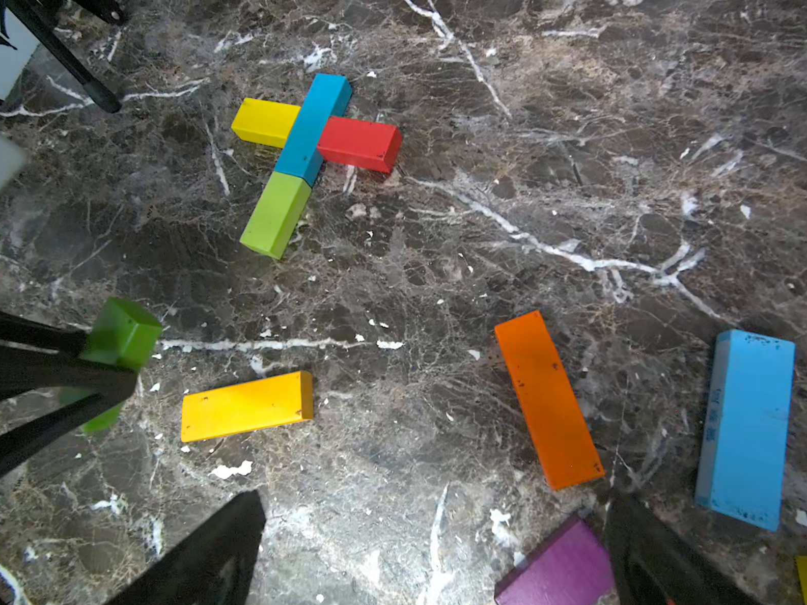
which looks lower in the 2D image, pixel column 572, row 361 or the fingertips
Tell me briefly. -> The fingertips are lower in the 2D image.
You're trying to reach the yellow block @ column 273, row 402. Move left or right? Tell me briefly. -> Left.
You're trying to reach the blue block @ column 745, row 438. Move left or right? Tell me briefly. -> Right.
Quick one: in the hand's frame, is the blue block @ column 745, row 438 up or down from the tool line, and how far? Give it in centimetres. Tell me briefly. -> Shift 3.8 centimeters down.
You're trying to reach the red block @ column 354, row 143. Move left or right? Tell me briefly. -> Left.
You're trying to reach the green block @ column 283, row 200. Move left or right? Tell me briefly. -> Left.
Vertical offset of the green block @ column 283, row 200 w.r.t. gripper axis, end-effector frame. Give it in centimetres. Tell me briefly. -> Jog 4.3 centimeters up.
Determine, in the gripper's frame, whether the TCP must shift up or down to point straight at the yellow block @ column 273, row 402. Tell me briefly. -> Move down.
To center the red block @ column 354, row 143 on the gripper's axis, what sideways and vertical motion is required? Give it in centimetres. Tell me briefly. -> Go 6.0 centimeters left and 8.0 centimeters up.
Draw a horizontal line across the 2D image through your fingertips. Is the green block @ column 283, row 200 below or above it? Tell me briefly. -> The green block @ column 283, row 200 appears above the fingertips in the 2D image.
